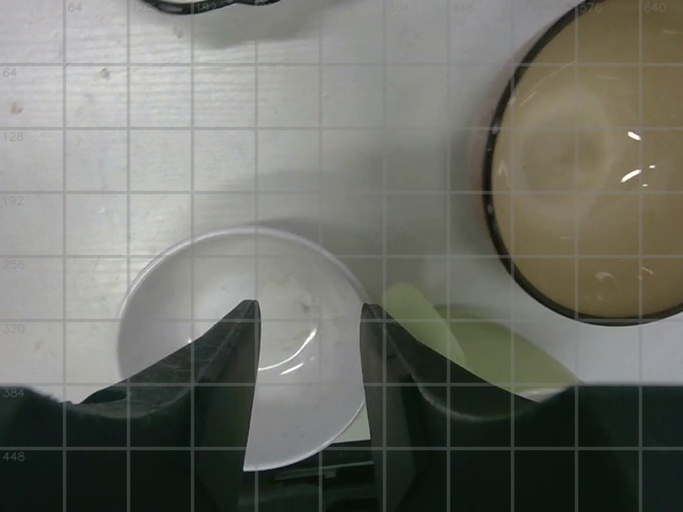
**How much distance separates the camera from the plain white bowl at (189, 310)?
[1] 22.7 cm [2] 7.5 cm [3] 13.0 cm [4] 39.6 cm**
1

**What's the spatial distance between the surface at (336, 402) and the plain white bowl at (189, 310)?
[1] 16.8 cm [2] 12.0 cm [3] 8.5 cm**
3

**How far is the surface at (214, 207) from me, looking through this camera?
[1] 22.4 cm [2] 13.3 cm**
1

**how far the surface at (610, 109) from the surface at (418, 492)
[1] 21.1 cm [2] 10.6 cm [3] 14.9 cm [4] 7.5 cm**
1

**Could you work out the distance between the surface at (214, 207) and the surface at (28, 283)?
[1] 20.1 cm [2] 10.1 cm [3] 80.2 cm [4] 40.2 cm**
2

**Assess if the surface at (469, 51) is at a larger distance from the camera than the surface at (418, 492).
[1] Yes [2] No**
1

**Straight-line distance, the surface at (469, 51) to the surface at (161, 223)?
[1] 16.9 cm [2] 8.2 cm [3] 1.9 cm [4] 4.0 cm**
1

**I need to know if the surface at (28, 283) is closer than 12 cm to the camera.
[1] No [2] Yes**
1

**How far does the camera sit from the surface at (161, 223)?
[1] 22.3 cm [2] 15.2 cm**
1

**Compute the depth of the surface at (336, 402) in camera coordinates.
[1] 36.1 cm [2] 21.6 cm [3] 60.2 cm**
2

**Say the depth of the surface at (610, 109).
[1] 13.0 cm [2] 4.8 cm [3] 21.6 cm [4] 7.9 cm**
3

